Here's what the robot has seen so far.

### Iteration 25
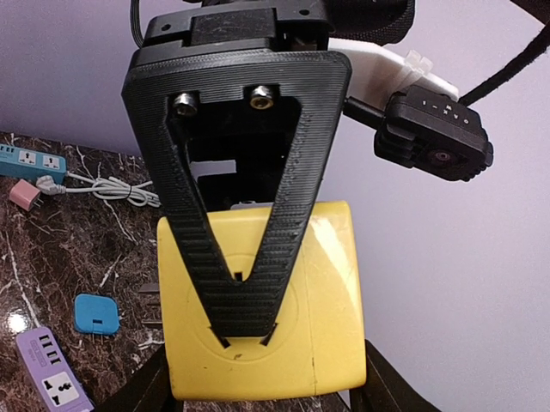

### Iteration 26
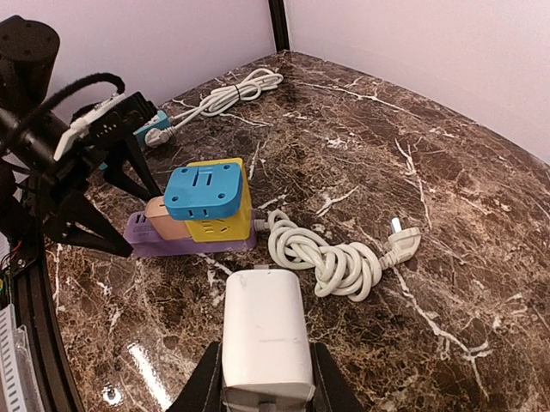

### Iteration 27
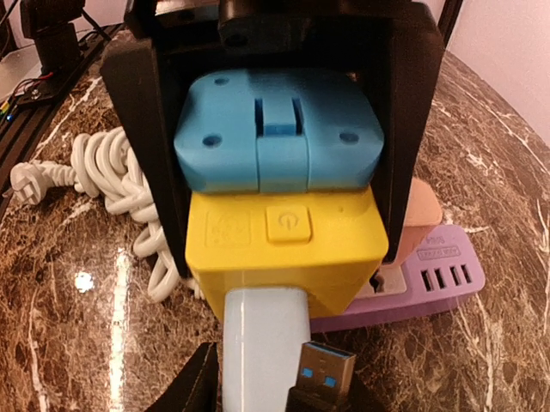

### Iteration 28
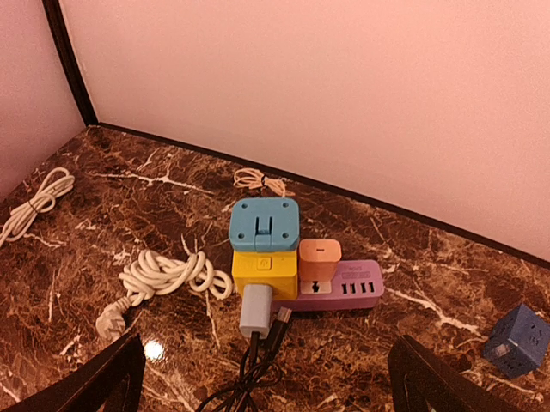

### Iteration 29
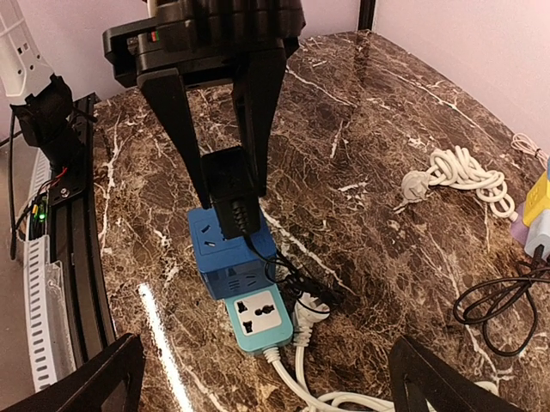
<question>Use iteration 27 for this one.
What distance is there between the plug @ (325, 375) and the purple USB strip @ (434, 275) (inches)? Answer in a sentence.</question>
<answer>In the real scene, the plug @ (325, 375) and the purple USB strip @ (434, 275) are separated by 4.7 inches, point to point.</answer>
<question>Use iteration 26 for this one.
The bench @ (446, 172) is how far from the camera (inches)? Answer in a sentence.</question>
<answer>The depth of the bench @ (446, 172) is 13.9 inches.</answer>
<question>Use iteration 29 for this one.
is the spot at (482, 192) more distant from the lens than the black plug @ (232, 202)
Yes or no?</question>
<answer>Yes.</answer>
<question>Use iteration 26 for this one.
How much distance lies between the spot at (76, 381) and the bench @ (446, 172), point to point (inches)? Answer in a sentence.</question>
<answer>The straight-line distance between the spot at (76, 381) and the bench @ (446, 172) is 20.8 inches.</answer>
